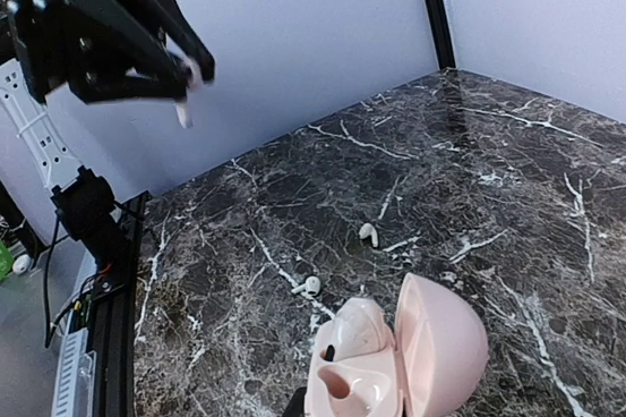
Holding the camera still, in which sideways direction must the pink charging case at (428,369) be moved to be centred in the image?
Answer:
Left
Does the white earbud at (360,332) measure over 0.03 m across? (Y/N)
Answer:
N
What 3D move in camera directions (left/right, up/down, forward/back) takes the pink charging case at (428,369) to the position of the white earbud at (360,332)? Report lengths in m.
Answer:
Left: 0.012 m / up: 0.001 m / forward: 0.021 m
